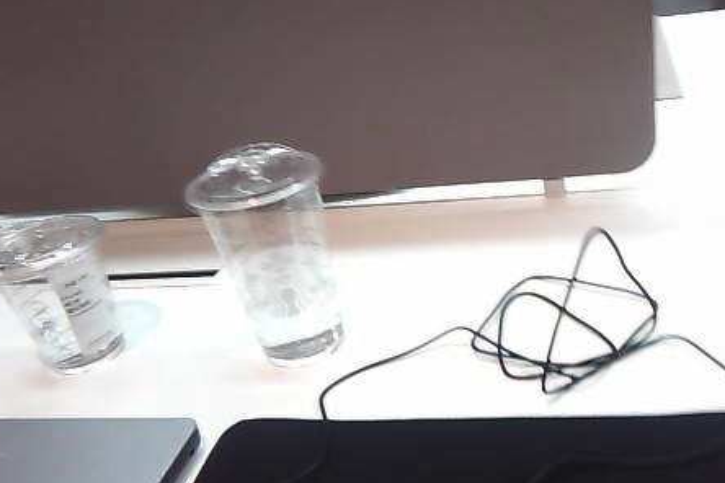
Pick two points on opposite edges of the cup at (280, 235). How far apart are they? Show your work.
True size ≈ 16.7 cm
Opposite edges: (235, 149), (338, 345)
Size in the image = √((338 − 235)² + (345 − 149)²) = 221 px
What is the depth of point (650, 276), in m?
0.60
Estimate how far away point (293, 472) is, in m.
0.46
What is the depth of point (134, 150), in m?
0.80
